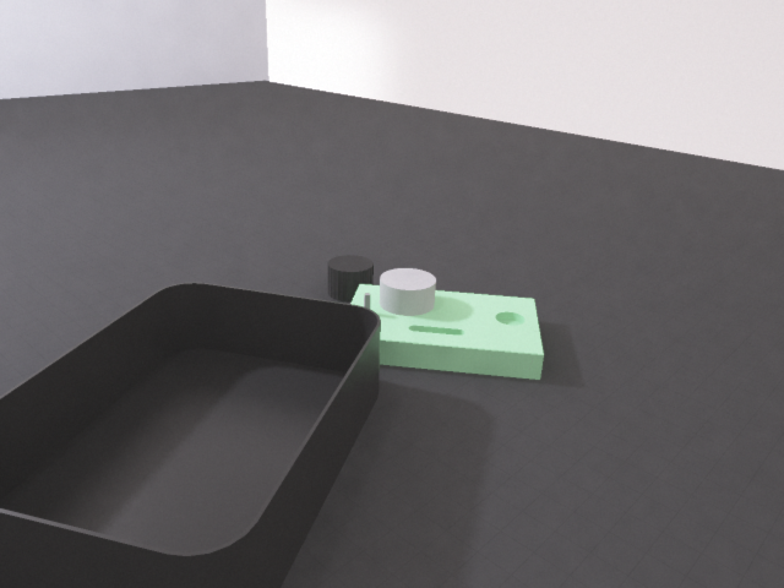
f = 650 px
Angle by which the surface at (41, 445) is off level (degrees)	90
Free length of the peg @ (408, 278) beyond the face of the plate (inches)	0.7
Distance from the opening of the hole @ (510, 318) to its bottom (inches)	0.2
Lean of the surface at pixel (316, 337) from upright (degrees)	0
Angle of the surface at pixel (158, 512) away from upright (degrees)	90
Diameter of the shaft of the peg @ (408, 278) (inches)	1.4
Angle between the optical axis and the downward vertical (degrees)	66
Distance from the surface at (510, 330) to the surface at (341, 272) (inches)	5.1
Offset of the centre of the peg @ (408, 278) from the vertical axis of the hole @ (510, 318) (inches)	2.7
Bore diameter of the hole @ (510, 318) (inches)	0.7
